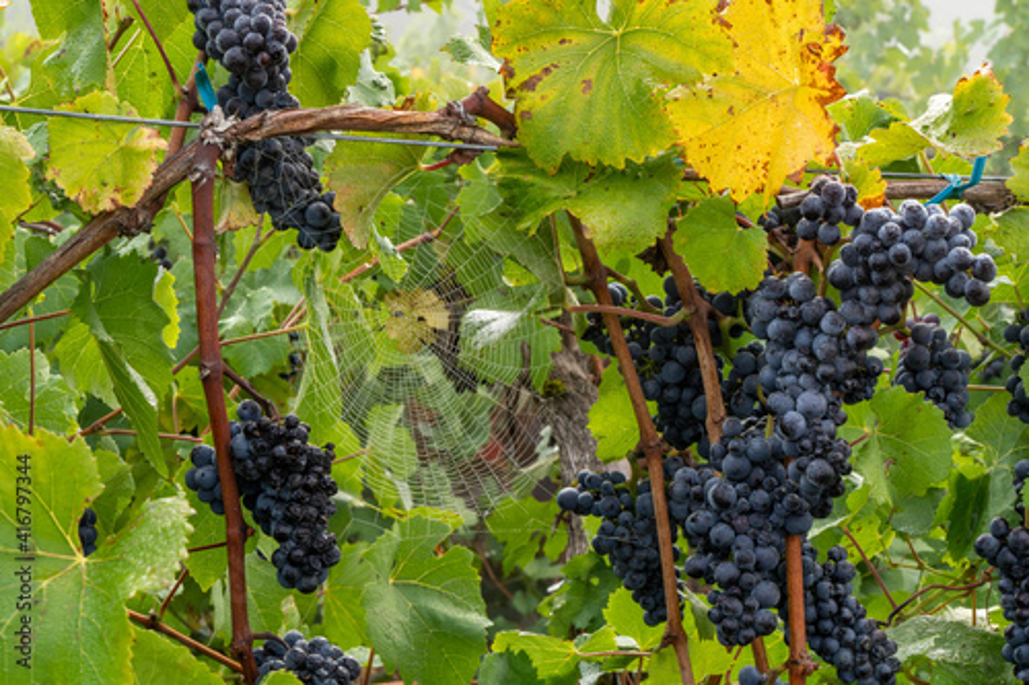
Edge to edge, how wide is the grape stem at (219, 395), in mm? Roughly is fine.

8

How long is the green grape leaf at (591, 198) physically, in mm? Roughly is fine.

88

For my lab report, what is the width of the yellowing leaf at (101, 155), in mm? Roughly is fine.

60

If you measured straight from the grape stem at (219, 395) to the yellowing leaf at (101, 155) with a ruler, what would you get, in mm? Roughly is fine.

134

